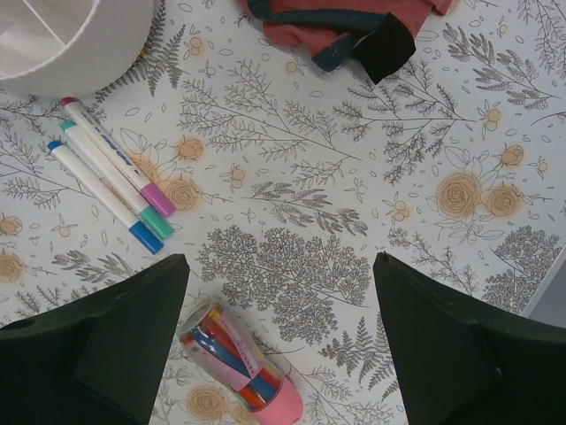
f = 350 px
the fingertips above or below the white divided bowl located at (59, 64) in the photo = below
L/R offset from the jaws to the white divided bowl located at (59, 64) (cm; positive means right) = -12
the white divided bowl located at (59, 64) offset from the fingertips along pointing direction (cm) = 11
